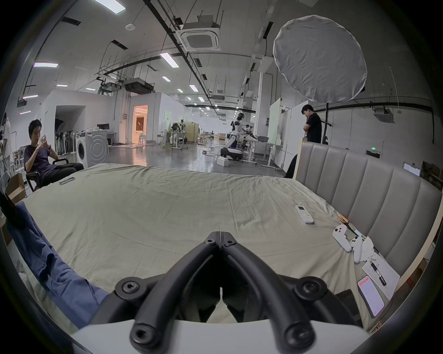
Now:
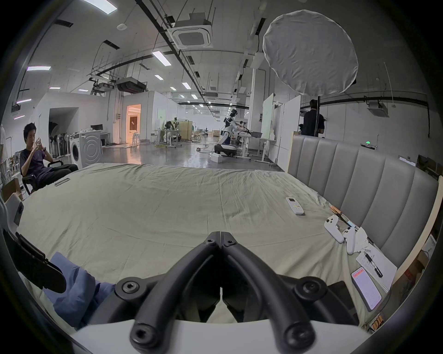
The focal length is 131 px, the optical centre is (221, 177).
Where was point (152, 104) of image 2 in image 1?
[159, 105]
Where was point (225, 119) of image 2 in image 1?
[232, 123]
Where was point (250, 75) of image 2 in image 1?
[257, 79]
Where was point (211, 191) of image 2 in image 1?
[221, 197]
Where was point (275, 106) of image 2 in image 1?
[282, 111]
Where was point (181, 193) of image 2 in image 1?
[191, 198]
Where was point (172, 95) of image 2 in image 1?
[179, 97]
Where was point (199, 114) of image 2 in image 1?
[205, 116]
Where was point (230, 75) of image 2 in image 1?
[237, 79]
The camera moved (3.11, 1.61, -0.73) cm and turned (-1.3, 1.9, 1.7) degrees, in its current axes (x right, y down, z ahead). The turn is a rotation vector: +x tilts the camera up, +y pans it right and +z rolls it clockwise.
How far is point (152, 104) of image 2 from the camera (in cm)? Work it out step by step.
In image 1: (159, 105)
Lens distortion: too large to triangulate
Depth ~ 571.5 cm
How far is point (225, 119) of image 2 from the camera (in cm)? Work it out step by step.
In image 1: (232, 123)
Lens distortion: small
With the camera's turn undone = (232, 123) rotated by (1.3, -1.9, -1.7) degrees = (226, 119)
Shift in x = 226 - 225 = 1 px, too small to triangulate
Depth ~ 380.2 cm
